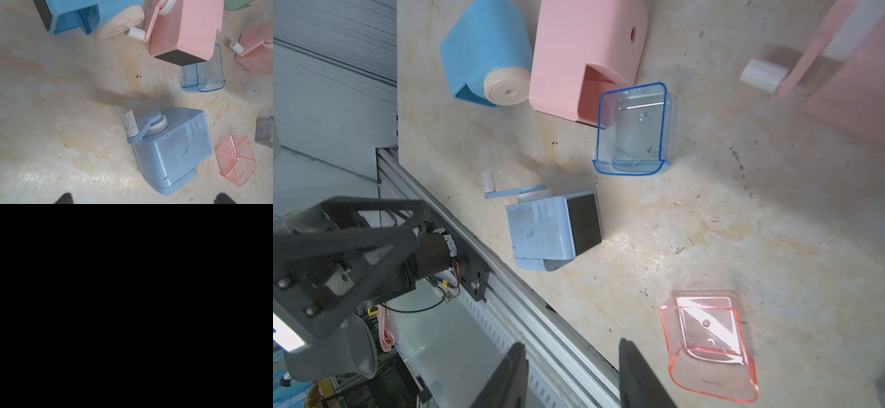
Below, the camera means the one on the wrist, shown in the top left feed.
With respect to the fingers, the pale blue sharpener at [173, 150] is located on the right.
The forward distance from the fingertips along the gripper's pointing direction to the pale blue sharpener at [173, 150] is 68 mm.
